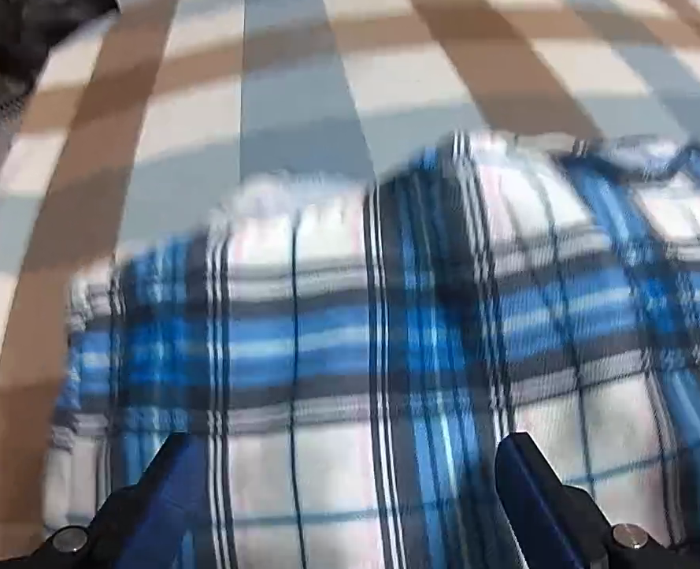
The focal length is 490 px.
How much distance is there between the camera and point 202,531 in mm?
107

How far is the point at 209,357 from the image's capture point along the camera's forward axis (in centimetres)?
12.9

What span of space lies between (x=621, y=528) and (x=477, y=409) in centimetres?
5.4

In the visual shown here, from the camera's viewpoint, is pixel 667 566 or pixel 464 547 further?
pixel 464 547

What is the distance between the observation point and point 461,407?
12.0 cm

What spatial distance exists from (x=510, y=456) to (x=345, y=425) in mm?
42

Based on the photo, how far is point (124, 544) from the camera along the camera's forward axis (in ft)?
0.218

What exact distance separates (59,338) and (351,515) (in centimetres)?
13.1

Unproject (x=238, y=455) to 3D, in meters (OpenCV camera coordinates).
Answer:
(-0.028, 0.043, 0.116)

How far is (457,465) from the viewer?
0.113 meters

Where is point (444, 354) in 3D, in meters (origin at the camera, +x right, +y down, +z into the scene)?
(0.025, 0.018, 0.128)

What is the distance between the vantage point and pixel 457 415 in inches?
4.70

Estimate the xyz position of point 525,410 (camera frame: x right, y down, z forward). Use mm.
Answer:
(45, 32, 117)

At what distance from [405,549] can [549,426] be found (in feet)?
0.157

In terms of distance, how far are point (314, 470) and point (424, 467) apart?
0.027 m

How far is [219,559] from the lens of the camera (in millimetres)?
103

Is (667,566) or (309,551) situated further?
(309,551)

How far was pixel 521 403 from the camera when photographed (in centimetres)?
11.8

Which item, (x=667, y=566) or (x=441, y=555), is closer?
(x=667, y=566)

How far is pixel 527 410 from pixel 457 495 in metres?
0.028

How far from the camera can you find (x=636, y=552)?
6.2 cm
